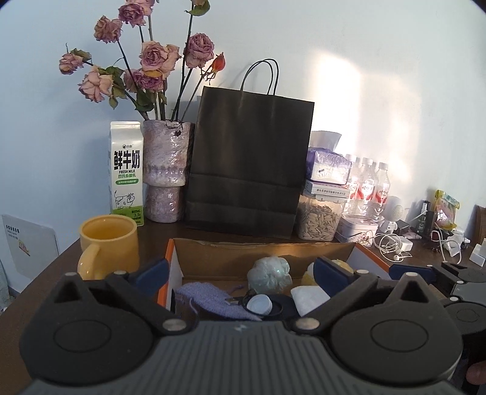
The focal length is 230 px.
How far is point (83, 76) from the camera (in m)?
0.502
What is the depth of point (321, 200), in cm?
50.5
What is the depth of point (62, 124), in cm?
54.0
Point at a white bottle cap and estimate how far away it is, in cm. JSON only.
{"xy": [260, 303], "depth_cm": 23.6}
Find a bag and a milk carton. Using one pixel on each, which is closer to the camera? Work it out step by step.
Bag: pixel (247, 174), depth ≈ 50.4 cm
Milk carton: pixel (125, 152), depth ≈ 41.8 cm
Compare the depths: 41.8 < 50.4
Closer: milk carton
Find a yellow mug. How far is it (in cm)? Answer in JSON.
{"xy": [102, 259], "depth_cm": 26.3}
